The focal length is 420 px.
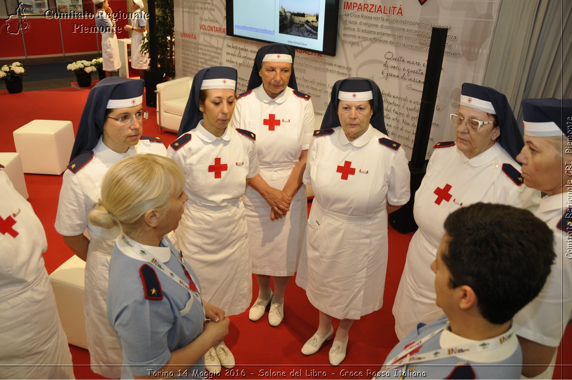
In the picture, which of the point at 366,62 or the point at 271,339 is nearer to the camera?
the point at 271,339

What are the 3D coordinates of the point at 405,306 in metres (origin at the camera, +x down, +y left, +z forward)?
(0.65, -0.67, 2.31)

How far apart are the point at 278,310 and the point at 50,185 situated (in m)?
3.41

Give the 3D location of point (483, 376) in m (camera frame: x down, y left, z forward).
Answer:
(0.44, -0.47, 0.99)

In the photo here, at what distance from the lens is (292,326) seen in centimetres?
298

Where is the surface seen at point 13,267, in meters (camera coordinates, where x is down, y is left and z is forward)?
(0.31, 1.10, 1.67)

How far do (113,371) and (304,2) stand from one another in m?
4.69

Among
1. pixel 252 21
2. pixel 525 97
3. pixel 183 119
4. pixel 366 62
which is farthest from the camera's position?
pixel 252 21

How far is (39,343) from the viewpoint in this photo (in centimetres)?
180

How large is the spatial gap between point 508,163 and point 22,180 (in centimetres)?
459

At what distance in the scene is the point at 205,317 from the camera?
1598 millimetres

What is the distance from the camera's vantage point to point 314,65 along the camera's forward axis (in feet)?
18.0

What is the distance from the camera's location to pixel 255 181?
8.85 feet

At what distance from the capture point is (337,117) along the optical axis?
250cm

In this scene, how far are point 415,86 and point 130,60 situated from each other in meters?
8.69

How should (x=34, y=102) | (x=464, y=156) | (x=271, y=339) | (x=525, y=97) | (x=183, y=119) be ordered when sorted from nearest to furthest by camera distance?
(x=464, y=156) → (x=183, y=119) → (x=271, y=339) → (x=525, y=97) → (x=34, y=102)

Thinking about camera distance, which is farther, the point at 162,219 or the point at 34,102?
the point at 34,102

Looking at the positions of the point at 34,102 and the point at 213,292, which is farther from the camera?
the point at 34,102

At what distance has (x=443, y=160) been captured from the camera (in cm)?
217

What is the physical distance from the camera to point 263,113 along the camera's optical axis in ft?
9.55

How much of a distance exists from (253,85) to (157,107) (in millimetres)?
4325

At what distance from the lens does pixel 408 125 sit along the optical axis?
450 centimetres

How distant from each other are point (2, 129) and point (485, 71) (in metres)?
6.70
